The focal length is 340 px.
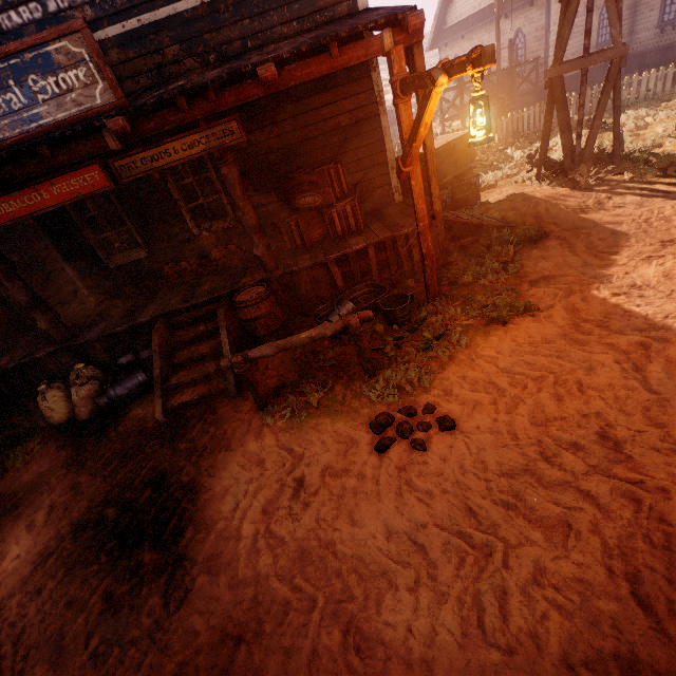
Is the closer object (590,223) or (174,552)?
(174,552)

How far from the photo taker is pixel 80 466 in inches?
189

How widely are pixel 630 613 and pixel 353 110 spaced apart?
303 inches

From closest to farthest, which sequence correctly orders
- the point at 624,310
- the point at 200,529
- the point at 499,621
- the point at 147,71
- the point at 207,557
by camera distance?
the point at 499,621, the point at 207,557, the point at 200,529, the point at 624,310, the point at 147,71

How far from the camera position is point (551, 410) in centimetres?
337

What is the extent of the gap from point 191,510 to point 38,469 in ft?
10.4

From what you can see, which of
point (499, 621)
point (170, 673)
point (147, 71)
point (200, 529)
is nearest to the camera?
point (499, 621)

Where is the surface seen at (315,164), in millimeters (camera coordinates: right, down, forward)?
(-464, -3548, 6902)

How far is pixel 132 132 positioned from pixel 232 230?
2858 mm

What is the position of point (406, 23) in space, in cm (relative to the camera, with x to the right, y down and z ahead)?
(85, -392, 421)

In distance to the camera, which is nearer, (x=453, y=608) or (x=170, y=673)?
(x=453, y=608)

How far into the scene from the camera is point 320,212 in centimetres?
673

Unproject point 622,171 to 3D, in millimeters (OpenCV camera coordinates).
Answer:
(6619, -3868, 7859)

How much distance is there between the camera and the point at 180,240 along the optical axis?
7.24 meters

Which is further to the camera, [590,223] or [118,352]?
[590,223]

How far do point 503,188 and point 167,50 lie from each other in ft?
28.0

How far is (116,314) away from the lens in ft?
21.9

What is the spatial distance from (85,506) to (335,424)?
10.6 feet

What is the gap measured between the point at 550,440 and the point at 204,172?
7.34 m

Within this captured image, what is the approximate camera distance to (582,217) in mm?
6395

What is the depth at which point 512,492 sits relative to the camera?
2.85 m

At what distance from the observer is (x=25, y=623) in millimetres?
3146

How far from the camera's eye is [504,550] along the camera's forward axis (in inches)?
99.5
